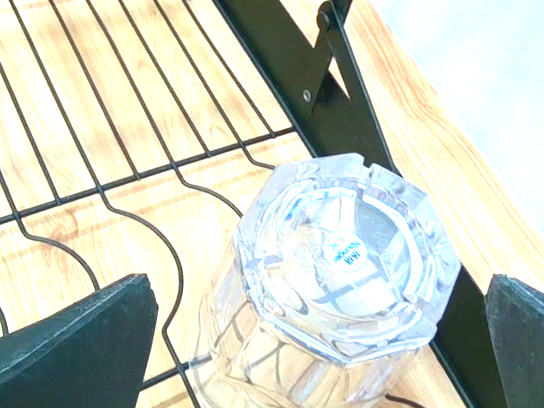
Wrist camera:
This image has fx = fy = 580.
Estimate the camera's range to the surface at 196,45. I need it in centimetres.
35 centimetres
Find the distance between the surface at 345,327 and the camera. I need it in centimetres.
16 centimetres
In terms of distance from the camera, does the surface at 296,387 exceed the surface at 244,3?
no
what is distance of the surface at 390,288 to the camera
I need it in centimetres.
16 centimetres
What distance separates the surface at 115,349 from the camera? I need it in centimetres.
13 centimetres
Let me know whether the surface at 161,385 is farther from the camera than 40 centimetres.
no
